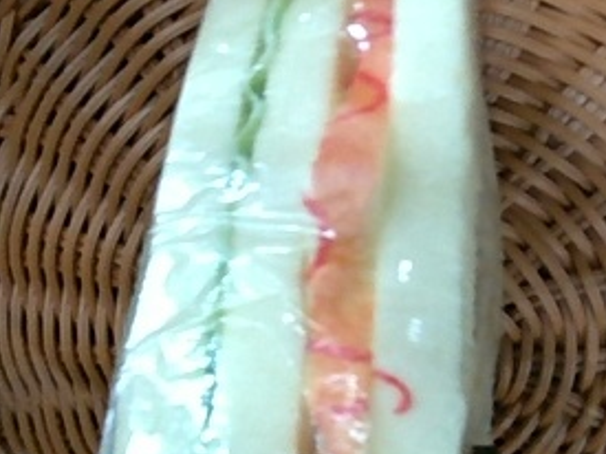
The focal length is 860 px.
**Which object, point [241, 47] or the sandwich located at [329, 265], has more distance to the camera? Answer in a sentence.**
That would be point [241, 47].

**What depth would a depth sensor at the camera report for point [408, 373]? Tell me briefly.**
Roughly 12.0 cm from the viewpoint.

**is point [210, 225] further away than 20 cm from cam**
No.

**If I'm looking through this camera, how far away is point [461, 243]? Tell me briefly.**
Looks like 12.7 cm.

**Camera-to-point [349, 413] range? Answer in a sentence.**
It's 11.8 cm away.

